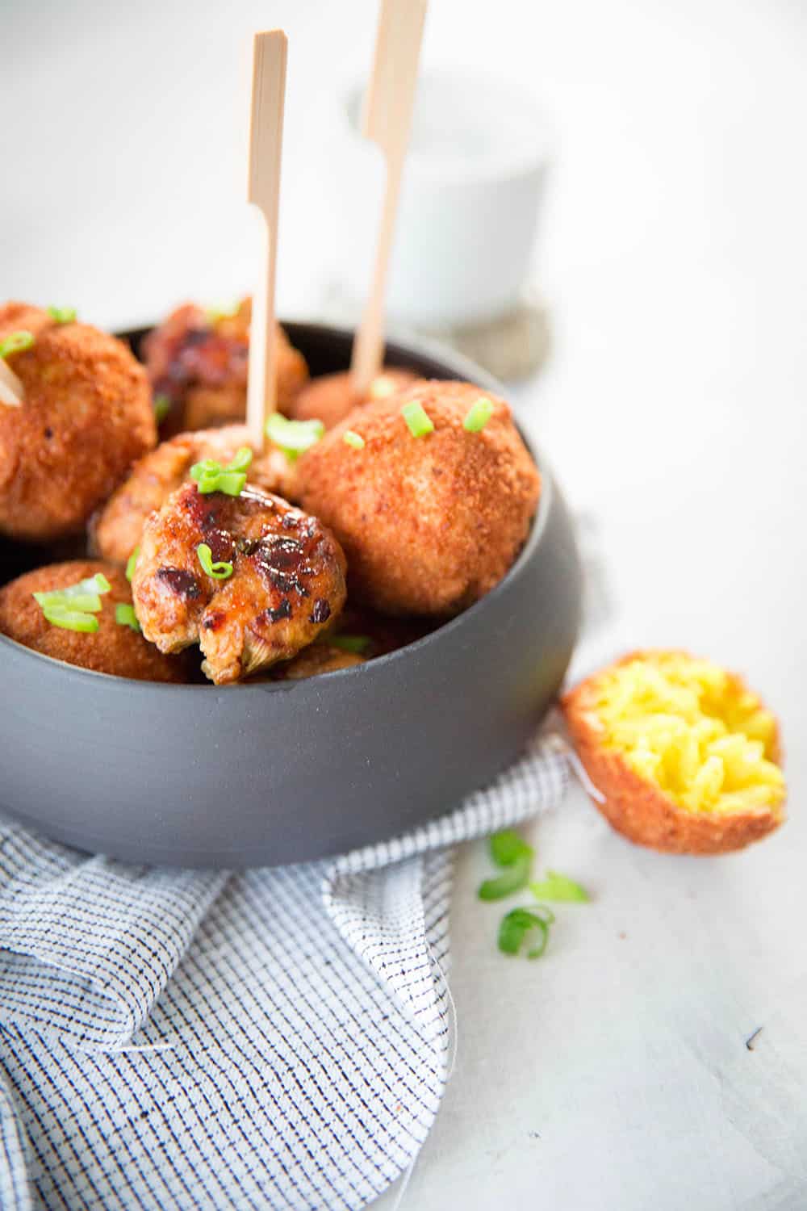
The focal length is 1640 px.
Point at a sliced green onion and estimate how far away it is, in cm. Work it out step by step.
Position in the image: (77, 595)
Endpoints: (34, 600), (110, 588)
Apparent span = √((110 - 34)² + (600 - 588)²) = 77 px
True span ≈ 1.6 cm
Depth = focal length · true span / apparent span = 1640 · 1.6 / 77 = 34.1 cm
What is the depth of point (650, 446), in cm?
50.6
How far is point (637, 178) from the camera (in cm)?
65.7
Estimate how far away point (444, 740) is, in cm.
33.2
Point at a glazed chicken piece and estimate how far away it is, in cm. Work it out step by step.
Position in the image: (239, 580)
Endpoints: (135, 571), (345, 590)
Apparent span = √((345 - 135)² + (590 - 571)²) = 211 px
True span ≈ 4.1 cm
Depth = focal length · true span / apparent span = 1640 · 4.1 / 211 = 31.9 cm
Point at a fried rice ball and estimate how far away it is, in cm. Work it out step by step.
Position in the image: (424, 498)
Endpoints: (300, 483), (533, 513)
Apparent span = √((533 - 300)² + (513 - 483)²) = 235 px
True span ≈ 4.8 cm
Depth = focal length · true span / apparent span = 1640 · 4.8 / 235 = 33.5 cm
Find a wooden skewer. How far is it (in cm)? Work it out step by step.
Position in the image: (269, 211)
Endpoints: (261, 447), (273, 29)
Apparent span = √((273 - 261)² + (447 - 29)²) = 418 px
True span ≈ 8.2 cm
Depth = focal length · true span / apparent span = 1640 · 8.2 / 418 = 32.2 cm
